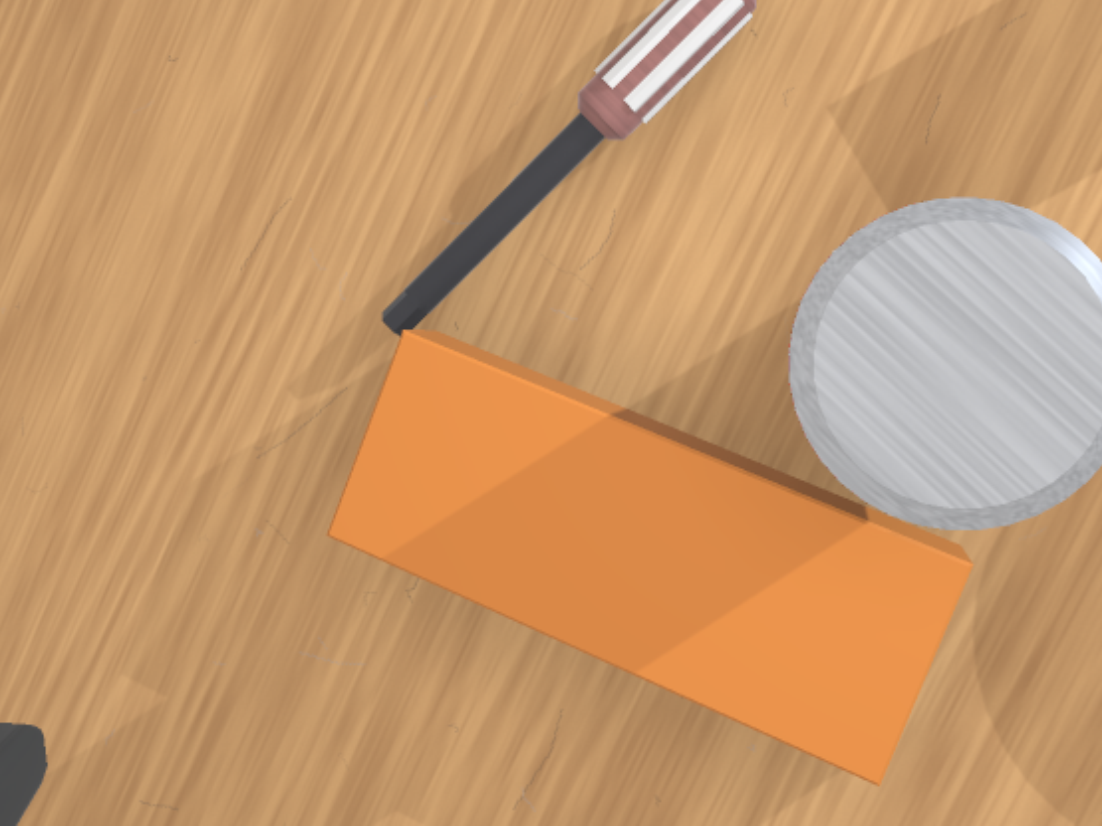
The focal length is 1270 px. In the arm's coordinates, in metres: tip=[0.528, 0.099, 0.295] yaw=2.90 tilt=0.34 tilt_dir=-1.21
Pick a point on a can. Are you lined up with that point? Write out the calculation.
Can: at (964, 364)
Where the gripper would land: (773, 486)
Error right in the image ≈ 0.033 m
Error up in the image ≈ 0.032 m
Image right, in the arm's axes = (cos(yaw), sin(yaw)) = (cos(2.90), sin(2.90)) = (-0.971, 0.239)
Image up, in the arm's axes = (-sin(yaw), cos(yaw)) = (-0.239, -0.971)
Move = error right × image right + error up × image up = 0.033 × (-0.971, 0.239) + 0.032 × (-0.239, -0.971) = (-0.040, -0.023) m
Target = tip + move = (0.528, 0.099) + (-0.040, -0.023) = (0.488, 0.076) m
Length of the move = √((-0.040)² + (-0.023)²) = 0.046 m
Lined up (within 0.02 m)? 0.046 ≥ 0.02, so no
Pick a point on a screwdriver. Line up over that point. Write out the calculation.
Screwdriver: at (600, 118)
Where the gripper would land: (773, 486)
Error right in the image ≈ -0.045 m
Error up in the image ≈ 0.092 m
Image right, in the arm's axes = (cos(yaw), sin(yaw)) = (cos(2.90), sin(2.90)) = (-0.971, 0.239)
Image up, in the arm's axes = (-sin(yaw), cos(yaw)) = (-0.239, -0.971)
Move = error right × image right + error up × image up = -0.045 × (-0.971, 0.239) + 0.092 × (-0.239, -0.971) = (0.022, -0.100) m
Target = tip + move = (0.528, 0.099) + (0.022, -0.100) = (0.550, -0.001) m
Length of the move = √(0.022² + (-0.100)²) = 0.102 m
Lined up before the move (within 0.02 m)? 0.102 ≥ 0.02, so no
